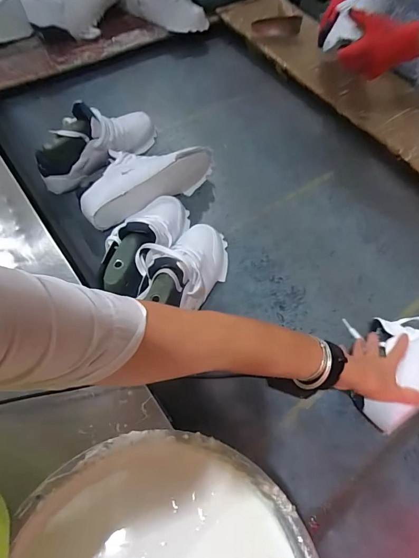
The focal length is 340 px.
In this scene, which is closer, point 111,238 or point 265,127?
point 111,238

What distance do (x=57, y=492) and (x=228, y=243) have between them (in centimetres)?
46.9

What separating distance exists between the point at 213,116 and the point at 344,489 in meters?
0.815

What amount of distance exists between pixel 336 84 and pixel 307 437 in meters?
0.864

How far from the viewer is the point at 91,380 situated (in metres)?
0.267

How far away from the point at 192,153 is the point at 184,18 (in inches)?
22.31

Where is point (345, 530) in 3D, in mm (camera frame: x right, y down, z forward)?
(183, 338, 459)

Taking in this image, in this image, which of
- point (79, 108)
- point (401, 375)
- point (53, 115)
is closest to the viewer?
point (401, 375)

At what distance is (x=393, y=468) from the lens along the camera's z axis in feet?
1.660

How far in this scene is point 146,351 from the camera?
285 millimetres

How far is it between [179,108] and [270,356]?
0.706 meters

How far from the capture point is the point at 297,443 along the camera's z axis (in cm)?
50.2

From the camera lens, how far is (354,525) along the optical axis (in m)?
0.464

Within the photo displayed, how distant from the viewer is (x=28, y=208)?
617mm

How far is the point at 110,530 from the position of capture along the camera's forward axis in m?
0.359

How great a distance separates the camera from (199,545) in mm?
359

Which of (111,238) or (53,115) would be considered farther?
(53,115)

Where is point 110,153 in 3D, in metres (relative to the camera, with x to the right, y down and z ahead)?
(-0.200, -0.252, 0.687)

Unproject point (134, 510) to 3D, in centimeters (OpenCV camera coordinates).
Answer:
(-8.1, 25.0, 36.9)

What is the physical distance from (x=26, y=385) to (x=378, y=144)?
2.902ft

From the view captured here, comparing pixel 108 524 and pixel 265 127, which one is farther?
pixel 265 127

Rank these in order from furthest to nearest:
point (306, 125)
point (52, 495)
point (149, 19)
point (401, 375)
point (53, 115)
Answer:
1. point (149, 19)
2. point (306, 125)
3. point (53, 115)
4. point (401, 375)
5. point (52, 495)

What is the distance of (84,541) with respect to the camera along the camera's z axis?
1.154 feet
